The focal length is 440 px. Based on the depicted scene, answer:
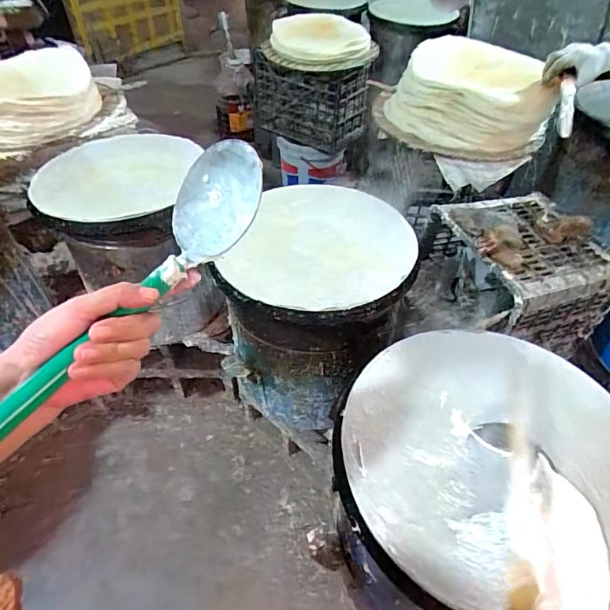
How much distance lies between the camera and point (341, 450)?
0.569 m

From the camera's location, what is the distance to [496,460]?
0.541 meters

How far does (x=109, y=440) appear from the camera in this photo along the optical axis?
1.510 m

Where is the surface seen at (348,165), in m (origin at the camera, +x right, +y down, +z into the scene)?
(0.199, -0.637, 1.999)

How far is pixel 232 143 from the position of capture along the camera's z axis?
0.415m

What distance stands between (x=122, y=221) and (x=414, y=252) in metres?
0.587

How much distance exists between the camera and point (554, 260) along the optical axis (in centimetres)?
86.0

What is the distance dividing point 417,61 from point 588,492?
967 millimetres

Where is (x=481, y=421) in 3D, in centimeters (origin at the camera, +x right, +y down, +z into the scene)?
(23.2, 15.3, 57.7)

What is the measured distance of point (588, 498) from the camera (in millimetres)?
507

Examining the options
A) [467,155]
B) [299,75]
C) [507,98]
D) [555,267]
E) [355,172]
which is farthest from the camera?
[355,172]

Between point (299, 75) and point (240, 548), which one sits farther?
point (299, 75)

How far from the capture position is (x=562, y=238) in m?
0.889

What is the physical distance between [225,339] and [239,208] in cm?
78.2

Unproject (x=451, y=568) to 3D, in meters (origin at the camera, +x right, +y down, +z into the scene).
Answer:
(0.158, 0.283, 0.472)

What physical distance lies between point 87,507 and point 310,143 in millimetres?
1607

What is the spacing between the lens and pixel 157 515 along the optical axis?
138.0 cm

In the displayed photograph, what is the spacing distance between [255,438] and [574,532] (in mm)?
1151

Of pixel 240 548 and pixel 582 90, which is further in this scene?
pixel 240 548

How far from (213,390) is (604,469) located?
50.61 inches

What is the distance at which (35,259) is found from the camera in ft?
4.559

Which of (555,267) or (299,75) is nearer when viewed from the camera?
(555,267)

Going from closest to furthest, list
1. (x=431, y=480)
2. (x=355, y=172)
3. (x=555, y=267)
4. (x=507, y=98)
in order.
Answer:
(x=431, y=480) < (x=555, y=267) < (x=507, y=98) < (x=355, y=172)
